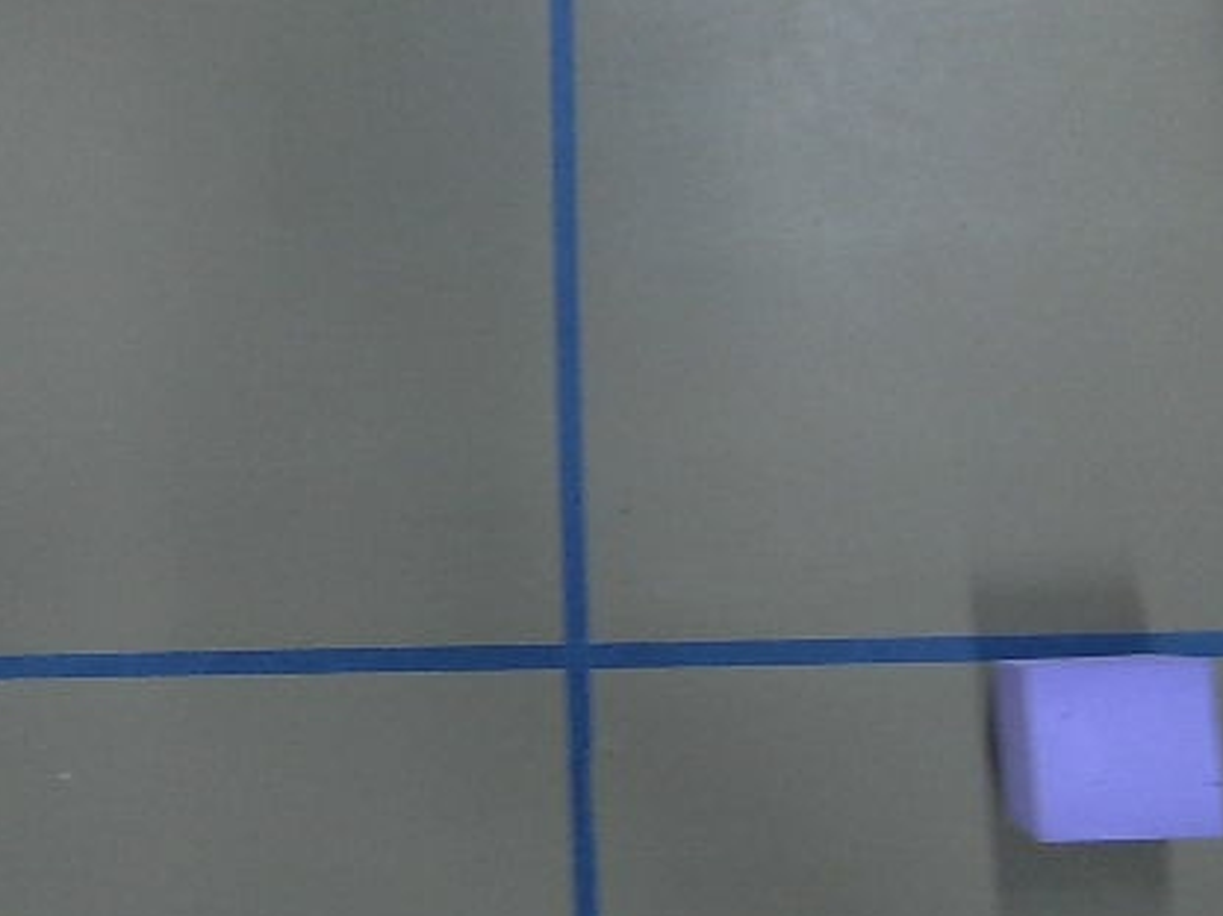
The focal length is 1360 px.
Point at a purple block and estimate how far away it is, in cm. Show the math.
Location: (1109, 743)
Opposite edges: (1001, 753), (1222, 745)
Size in the image = √((1222 − 1001)² + (753 − 745)²) = 221 px
Real size ≈ 7.5 cm
Depth = focal length × real size ÷ size in the image = 1360 × 7.5 ÷ 221 = 46.2 cm
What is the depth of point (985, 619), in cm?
52.1
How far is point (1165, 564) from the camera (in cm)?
51.5
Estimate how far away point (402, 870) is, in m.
0.54
